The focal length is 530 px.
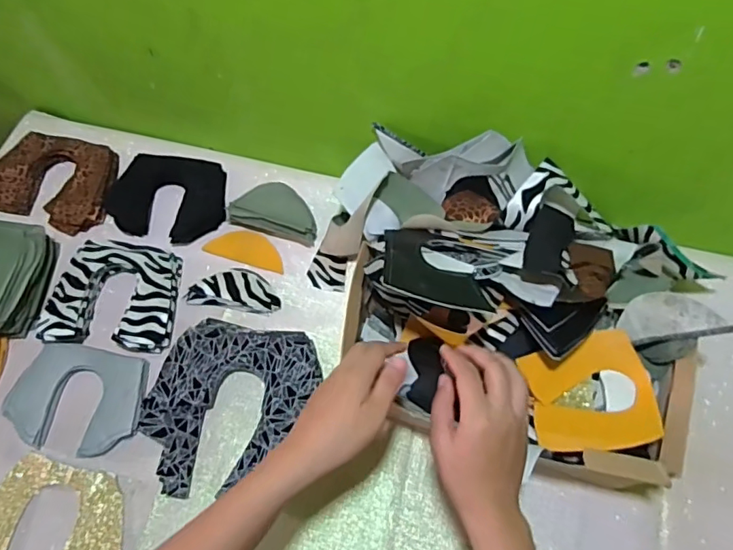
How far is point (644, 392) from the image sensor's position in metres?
0.556

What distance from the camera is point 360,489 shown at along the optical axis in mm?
586

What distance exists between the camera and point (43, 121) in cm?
79.0

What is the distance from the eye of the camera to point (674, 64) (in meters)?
0.493

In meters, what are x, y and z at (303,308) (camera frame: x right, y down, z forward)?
(-0.081, 0.041, 0.673)

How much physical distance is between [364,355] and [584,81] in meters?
0.355

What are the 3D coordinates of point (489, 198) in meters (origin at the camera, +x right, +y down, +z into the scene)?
(0.141, -0.089, 0.618)

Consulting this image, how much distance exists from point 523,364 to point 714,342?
0.268m

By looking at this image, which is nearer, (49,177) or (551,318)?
(551,318)

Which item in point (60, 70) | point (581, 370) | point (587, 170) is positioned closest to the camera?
point (581, 370)

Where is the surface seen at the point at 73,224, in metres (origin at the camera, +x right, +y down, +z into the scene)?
(-0.406, -0.072, 0.717)

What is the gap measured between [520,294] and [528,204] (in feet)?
0.402

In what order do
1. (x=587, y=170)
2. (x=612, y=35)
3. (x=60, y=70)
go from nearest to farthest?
1. (x=612, y=35)
2. (x=587, y=170)
3. (x=60, y=70)

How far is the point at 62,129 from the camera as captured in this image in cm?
78.2

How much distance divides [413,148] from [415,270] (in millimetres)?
196

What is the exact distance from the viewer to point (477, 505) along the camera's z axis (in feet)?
1.339

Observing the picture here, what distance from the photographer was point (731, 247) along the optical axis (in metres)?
0.702

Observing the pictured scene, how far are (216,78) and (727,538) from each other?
0.756 metres

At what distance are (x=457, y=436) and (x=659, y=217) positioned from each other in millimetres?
445

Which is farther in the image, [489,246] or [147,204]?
[147,204]

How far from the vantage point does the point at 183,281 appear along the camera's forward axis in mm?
695

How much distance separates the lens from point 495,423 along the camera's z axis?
41.0cm
